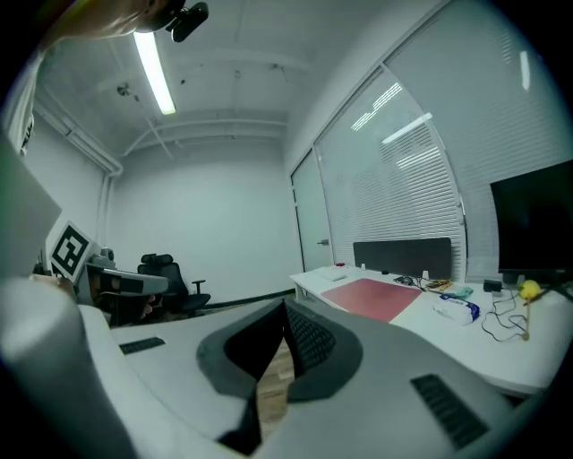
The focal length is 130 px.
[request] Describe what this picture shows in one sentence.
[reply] A wide-angle view past an open gripper shows a white-walled office with a desk holding a reddish mat, a black monitor and tangled cables, with a black office chair in the background.
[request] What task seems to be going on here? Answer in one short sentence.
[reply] The gripper is open and holding nothing near a desk, so the exact task isn't clear.
[request] Seen from the camera, which is farther off, the surface at x=218, y=271 or the pink desk mat @ x=372, y=298?
[reply] the surface at x=218, y=271
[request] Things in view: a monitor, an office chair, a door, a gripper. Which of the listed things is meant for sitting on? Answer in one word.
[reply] Chair
[request] Give the depth of the surface at x=344, y=250 relative to the camera. I need it in feet.
[reply] 4.5 ft
[request] What depth would a depth sensor at the camera report for the surface at x=351, y=226? I need it in feet.
[reply] 4.0 ft
